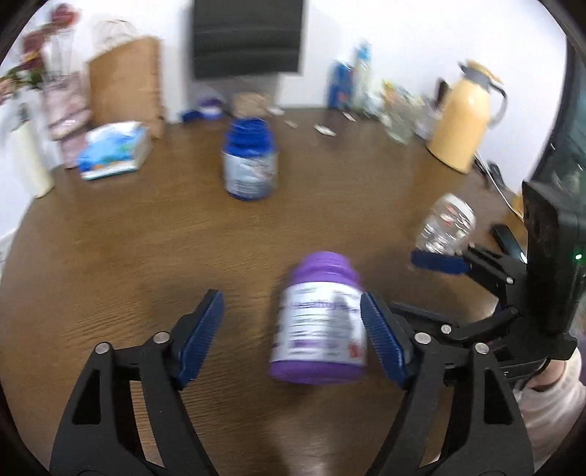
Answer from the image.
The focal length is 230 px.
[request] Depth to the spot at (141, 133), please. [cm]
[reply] ~33.9 centimetres.
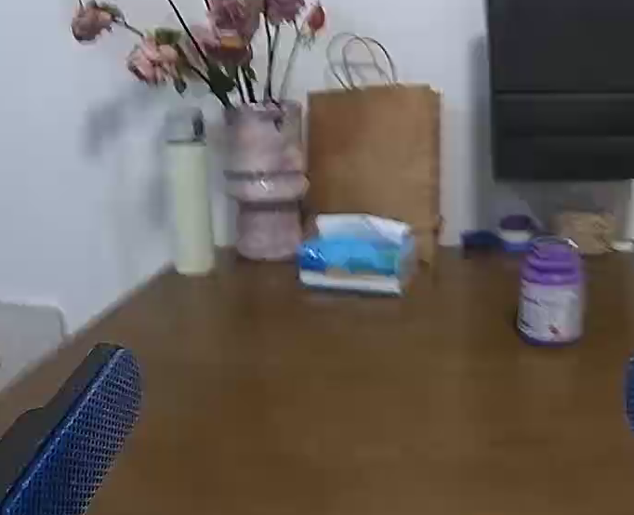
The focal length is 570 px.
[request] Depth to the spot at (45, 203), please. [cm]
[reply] ~106.7 centimetres.
